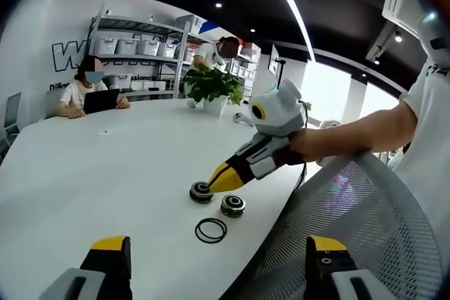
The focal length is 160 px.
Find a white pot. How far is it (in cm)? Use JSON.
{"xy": [214, 107], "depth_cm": 93.3}
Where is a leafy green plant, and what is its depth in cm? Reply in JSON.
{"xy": [211, 84], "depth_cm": 84.6}
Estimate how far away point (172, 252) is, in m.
0.185
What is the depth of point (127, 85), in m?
1.887
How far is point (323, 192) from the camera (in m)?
0.269
